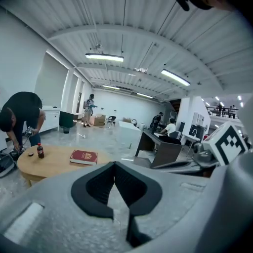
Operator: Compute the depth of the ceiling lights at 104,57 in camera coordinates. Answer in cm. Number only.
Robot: 165.5
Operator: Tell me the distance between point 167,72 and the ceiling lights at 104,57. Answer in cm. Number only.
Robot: 197.8
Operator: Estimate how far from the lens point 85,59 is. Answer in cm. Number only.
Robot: 212.6
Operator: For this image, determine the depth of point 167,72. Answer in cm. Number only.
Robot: 193.3
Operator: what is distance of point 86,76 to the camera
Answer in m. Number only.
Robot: 3.522
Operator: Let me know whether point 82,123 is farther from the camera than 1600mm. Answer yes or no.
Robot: Yes.
